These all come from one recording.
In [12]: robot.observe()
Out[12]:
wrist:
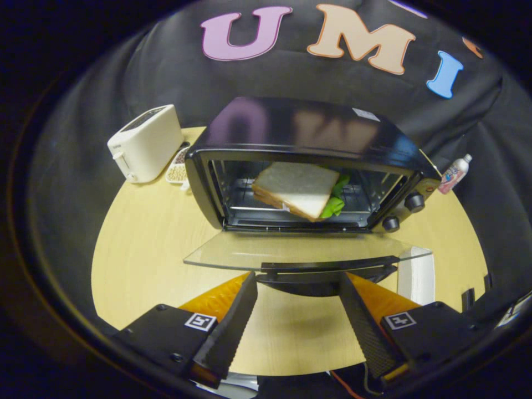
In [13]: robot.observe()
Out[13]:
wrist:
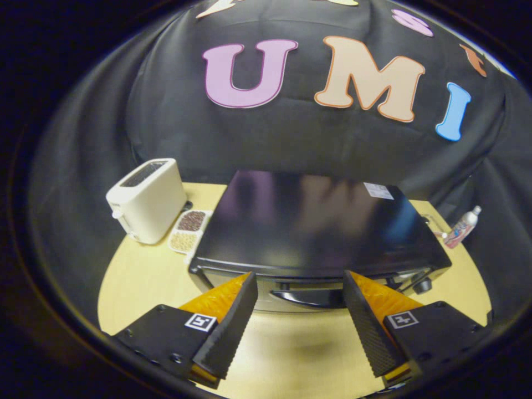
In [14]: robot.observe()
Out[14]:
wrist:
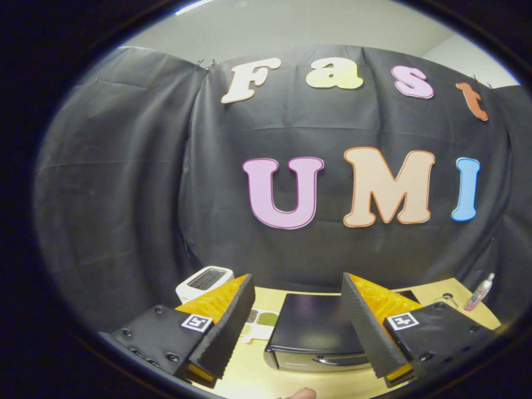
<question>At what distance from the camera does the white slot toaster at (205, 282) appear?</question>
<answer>49.9 cm</answer>
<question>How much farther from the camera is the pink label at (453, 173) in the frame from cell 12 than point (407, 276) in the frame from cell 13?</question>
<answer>19.6 cm</answer>
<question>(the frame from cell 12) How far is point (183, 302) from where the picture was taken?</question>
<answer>23.7 cm</answer>
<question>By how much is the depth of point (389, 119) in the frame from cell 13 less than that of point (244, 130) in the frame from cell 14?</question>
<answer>27.0 cm</answer>
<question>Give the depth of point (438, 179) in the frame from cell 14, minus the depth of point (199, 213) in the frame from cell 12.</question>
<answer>8.3 cm</answer>
